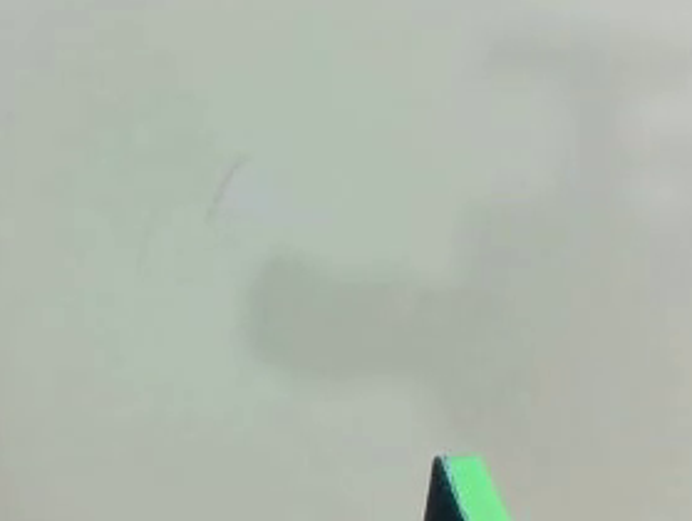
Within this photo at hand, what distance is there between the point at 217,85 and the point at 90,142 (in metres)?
0.06

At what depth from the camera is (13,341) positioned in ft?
1.13

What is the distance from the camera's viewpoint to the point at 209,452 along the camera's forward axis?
345 mm

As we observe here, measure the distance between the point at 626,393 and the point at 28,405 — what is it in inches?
9.40

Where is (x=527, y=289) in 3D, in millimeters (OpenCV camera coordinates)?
(70, 11, 340)

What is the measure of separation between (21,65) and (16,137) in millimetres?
30

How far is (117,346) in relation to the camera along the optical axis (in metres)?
0.34

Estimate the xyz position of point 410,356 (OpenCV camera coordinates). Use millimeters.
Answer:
(25, 36, 342)

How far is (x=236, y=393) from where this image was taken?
13.54 inches

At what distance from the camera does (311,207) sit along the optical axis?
34.0 centimetres

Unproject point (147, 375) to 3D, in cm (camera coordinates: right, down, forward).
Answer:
(-7.7, 4.6, 34.4)

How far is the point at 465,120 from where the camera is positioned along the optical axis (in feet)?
1.11

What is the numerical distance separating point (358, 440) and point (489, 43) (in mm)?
159

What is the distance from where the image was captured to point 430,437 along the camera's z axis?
343mm

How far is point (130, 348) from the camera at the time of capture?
1.128 feet

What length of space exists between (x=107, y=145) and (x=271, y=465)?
141mm

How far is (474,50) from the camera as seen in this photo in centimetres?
33.6

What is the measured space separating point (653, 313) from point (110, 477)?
22.4cm
